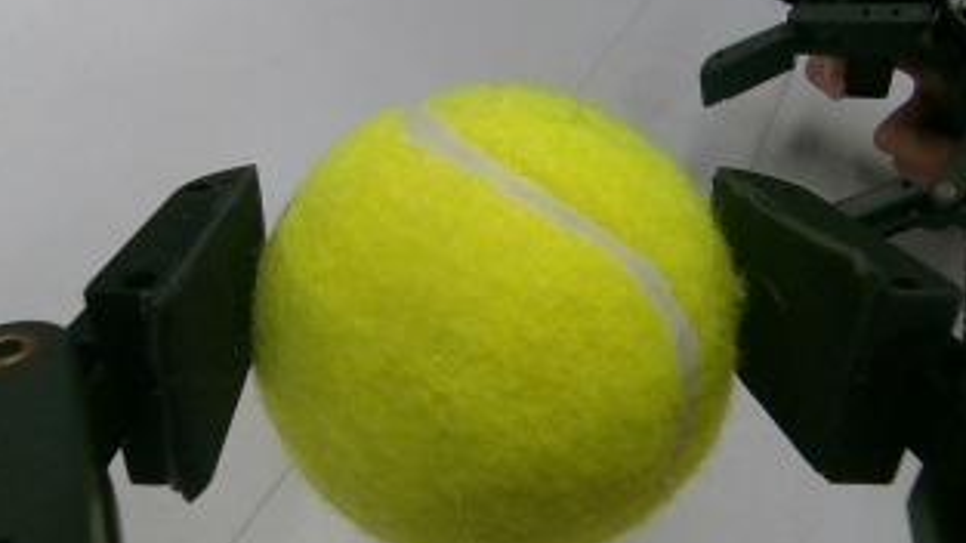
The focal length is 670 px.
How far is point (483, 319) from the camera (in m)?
0.078
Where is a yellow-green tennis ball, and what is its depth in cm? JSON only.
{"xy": [498, 294], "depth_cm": 7.8}
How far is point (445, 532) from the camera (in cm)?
8.6
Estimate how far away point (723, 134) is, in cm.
34.3
